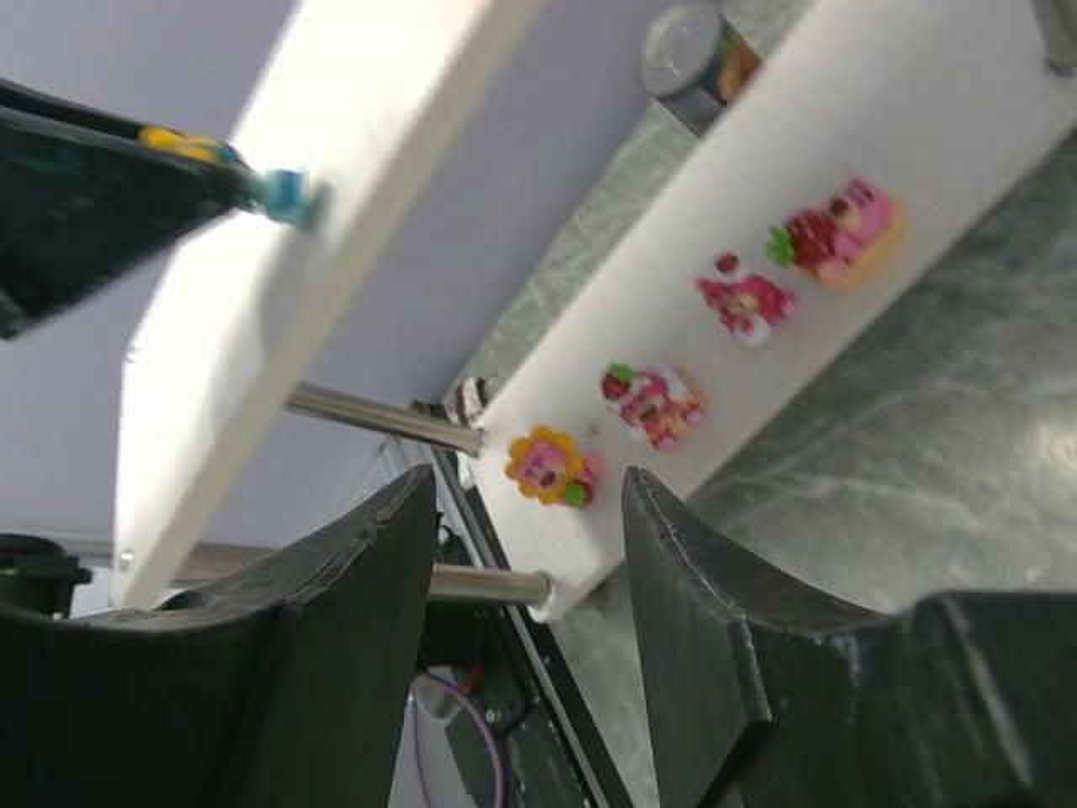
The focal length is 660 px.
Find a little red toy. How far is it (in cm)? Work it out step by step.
Pixel: (749, 303)
Endpoints: (722, 320), (762, 277)
Apparent size = √((762 - 722)² + (320 - 277)²) = 59 px
Real size ≈ 3.4 cm
Distance from the camera = focal length × real size / apparent size = 660 × 3.4 / 59 = 38.0 cm
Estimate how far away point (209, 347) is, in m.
0.308
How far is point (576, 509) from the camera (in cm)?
50.5
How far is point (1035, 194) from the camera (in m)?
0.391
